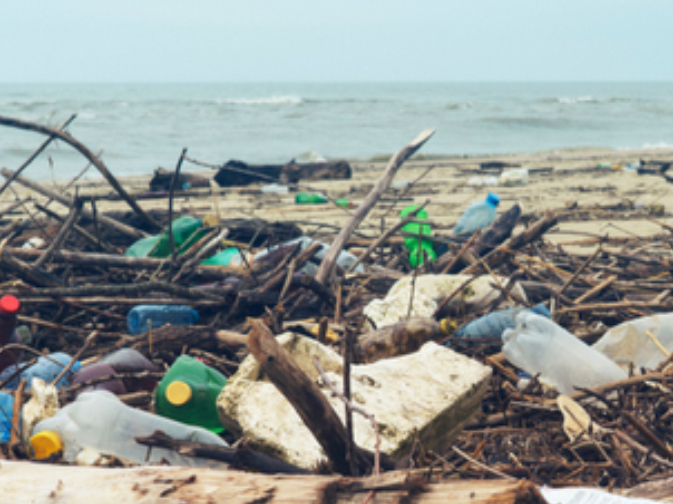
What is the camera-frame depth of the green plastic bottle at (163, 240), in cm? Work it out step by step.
Edge pixels: (127, 256), (195, 217)
Actual size parallel to the image plane: about 36.8 cm
Apparent size = sqrt((195 - 127)^2 + (256 - 217)^2) = 78 px
Focal length: about 940 px
Distance from the camera = focal length * actual size / apparent size = 940 * 36.8 / 78 = 443.5 cm
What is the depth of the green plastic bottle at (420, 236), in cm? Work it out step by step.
Edge pixels: (412, 205), (423, 265)
Actual size parallel to the image plane: about 29.7 cm
Apparent size = sqrt((423 - 412)^2 + (265 - 205)^2) = 61 px
Distance from the camera = focal length * actual size / apparent size = 940 * 29.7 / 61 = 457.7 cm
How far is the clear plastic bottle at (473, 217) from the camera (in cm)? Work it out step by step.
Edge pixels: (452, 232), (500, 201)
Actual size parallel to the image plane: about 31.3 cm
Apparent size = sqrt((500 - 452)^2 + (232 - 201)^2) = 57 px
Distance from the camera = focal length * actual size / apparent size = 940 * 31.3 / 57 = 516.2 cm
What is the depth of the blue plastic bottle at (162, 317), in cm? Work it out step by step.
Edge pixels: (126, 323), (197, 311)
Actual size parallel to the image plane: about 26.1 cm
Apparent size = sqrt((197 - 126)^2 + (323 - 311)^2) = 72 px
Distance from the camera = focal length * actual size / apparent size = 940 * 26.1 / 72 = 340.8 cm
